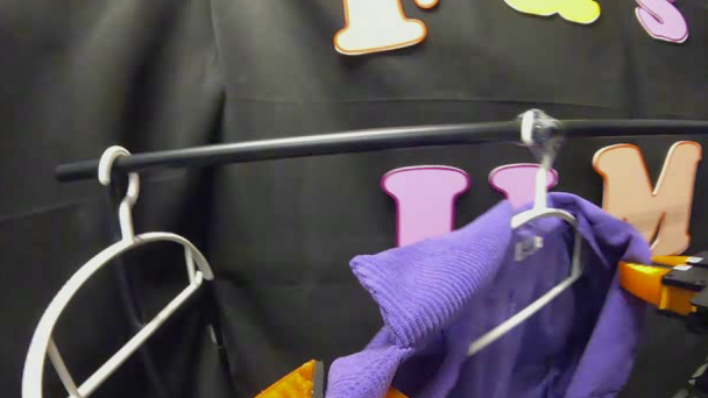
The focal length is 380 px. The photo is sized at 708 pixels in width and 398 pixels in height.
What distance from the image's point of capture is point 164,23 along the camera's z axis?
48.7cm

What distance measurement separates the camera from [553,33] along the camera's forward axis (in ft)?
1.831

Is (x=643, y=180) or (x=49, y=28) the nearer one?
(x=49, y=28)

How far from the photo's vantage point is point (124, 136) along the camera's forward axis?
425mm

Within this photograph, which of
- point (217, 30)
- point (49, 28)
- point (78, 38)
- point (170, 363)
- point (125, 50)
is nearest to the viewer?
point (49, 28)

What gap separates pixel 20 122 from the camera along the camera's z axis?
268 mm

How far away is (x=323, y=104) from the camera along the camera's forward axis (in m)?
0.630

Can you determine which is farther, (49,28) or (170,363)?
(170,363)

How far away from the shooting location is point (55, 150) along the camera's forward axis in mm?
315

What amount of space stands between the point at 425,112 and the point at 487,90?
0.119 m

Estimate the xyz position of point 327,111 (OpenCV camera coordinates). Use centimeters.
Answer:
(-4.5, -17.4, 63.0)

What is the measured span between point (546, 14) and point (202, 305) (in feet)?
2.902

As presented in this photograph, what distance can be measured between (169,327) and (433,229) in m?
0.479

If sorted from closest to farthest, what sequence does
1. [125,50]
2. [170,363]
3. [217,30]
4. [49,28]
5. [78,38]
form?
[49,28] → [78,38] → [125,50] → [170,363] → [217,30]

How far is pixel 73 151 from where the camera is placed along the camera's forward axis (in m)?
0.341

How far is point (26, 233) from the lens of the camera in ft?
0.881

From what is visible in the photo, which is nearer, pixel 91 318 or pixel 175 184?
pixel 91 318

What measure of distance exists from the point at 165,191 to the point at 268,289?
0.895ft

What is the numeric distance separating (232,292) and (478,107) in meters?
0.575

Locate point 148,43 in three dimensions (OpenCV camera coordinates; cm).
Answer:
(-31.0, -27.0, 45.8)

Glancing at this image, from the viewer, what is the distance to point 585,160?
0.567 metres

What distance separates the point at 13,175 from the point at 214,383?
1.860 ft

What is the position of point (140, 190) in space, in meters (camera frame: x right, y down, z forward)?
(-0.297, -0.013, 0.458)
